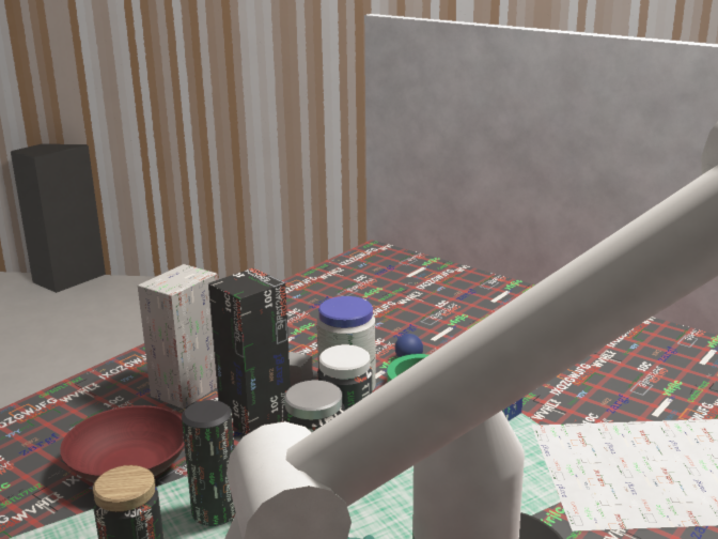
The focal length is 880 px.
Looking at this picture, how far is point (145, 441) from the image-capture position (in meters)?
1.122

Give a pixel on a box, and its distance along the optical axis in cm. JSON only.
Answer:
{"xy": [178, 335], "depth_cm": 116.6}

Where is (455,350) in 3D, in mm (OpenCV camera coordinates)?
(51, 43, 467)

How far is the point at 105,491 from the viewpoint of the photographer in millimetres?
851

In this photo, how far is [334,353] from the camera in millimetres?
1039

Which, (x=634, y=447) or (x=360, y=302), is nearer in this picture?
(x=634, y=447)

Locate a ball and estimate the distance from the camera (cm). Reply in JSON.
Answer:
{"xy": [408, 345], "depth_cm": 129.2}

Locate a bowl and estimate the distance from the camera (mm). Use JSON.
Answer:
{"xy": [124, 441], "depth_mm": 1121}

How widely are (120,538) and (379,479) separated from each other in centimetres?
46.2

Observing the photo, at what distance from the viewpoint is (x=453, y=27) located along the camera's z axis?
4.979ft

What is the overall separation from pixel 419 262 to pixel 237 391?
63.6cm

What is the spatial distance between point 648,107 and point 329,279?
623 millimetres

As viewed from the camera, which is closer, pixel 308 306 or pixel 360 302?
pixel 360 302

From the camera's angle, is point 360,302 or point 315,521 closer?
point 315,521

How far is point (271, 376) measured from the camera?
113.5 cm

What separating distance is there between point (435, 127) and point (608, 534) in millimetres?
862

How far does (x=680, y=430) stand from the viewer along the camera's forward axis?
3.728 feet

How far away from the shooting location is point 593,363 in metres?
1.306

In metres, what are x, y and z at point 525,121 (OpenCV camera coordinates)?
(0.281, -0.250, 1.485)

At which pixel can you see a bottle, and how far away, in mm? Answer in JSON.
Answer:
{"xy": [471, 486], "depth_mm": 661}

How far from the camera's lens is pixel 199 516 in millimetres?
972
